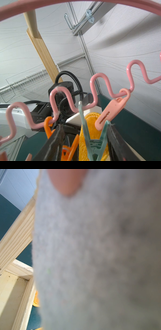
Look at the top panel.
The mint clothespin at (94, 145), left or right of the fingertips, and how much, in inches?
Right 0.5 in.

